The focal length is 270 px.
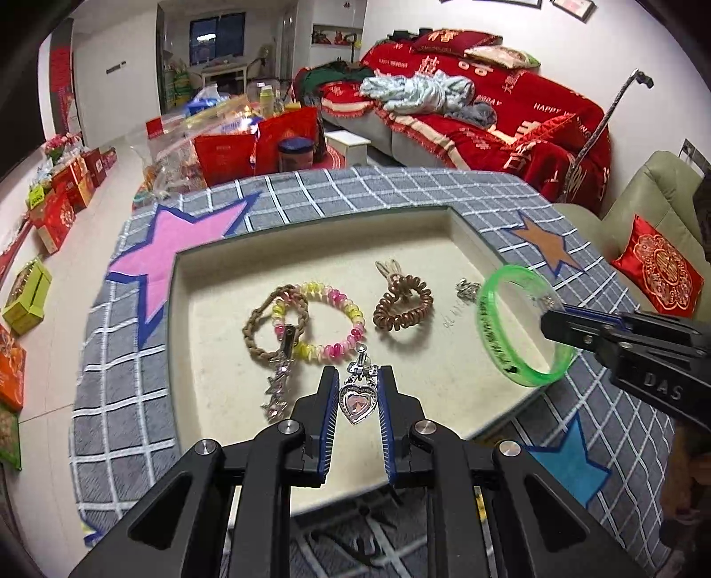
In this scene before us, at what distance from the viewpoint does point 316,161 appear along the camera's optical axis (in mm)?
820

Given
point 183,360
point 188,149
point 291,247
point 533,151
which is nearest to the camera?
point 183,360

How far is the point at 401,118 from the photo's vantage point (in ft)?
4.050

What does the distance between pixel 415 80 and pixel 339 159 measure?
0.903m

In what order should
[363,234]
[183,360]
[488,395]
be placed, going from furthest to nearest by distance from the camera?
1. [363,234]
2. [488,395]
3. [183,360]

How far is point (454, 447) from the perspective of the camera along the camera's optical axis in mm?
69

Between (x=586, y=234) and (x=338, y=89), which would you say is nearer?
(x=586, y=234)

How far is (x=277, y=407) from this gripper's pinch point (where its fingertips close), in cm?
6.6

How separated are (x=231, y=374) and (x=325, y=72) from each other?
2.878 m

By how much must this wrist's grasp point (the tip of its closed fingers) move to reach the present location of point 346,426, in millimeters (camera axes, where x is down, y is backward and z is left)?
(42, -31, 7)

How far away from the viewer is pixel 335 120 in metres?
1.840

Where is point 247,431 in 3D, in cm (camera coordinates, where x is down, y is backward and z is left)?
(8.1, -15.1, 7.1)

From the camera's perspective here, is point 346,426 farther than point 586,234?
No

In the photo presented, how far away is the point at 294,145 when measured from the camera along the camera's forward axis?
1.944 feet

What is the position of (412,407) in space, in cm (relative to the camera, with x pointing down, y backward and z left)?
(3.6, -9.1, -1.9)

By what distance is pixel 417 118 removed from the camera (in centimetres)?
117.8

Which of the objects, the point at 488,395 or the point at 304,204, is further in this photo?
the point at 304,204

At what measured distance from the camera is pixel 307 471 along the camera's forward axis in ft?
0.219

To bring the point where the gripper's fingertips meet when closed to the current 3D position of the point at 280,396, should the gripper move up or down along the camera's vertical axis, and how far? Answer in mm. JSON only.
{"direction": "down", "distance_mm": 24}

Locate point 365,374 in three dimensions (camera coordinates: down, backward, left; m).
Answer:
(0.034, -0.132, -0.003)

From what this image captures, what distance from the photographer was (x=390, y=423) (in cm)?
8.3

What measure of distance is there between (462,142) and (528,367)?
122.3 centimetres

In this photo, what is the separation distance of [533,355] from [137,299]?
1.239ft

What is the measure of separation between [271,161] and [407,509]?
0.715 meters

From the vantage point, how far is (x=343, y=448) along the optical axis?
152 millimetres

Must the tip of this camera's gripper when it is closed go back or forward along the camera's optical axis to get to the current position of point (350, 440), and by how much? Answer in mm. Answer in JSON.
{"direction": "forward", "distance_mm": 26}

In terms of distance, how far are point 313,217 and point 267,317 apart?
0.152 meters
